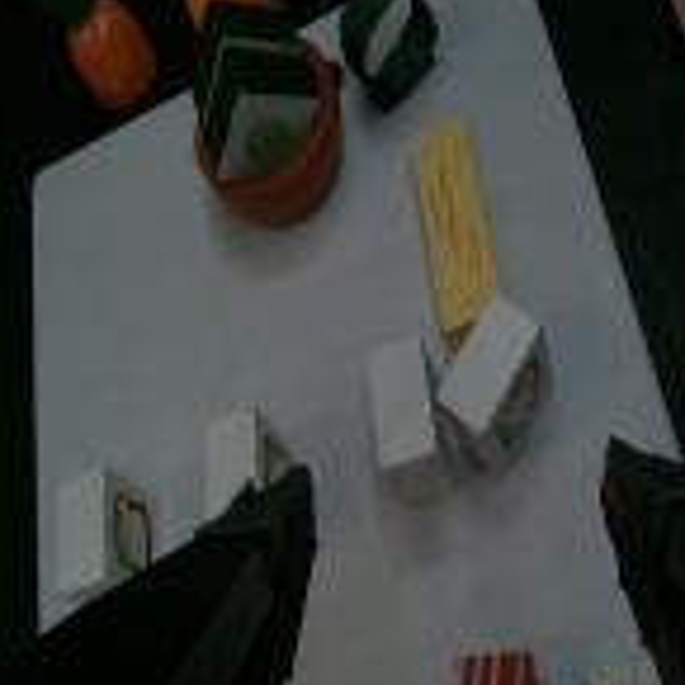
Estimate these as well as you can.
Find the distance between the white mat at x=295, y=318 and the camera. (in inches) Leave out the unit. 12.2
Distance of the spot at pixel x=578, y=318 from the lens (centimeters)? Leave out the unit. 26.6
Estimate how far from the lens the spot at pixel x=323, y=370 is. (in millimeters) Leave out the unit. 296
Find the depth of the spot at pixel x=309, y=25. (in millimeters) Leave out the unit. 365
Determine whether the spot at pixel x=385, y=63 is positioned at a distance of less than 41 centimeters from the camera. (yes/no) Yes.
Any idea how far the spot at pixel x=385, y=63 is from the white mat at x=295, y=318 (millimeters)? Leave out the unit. 88
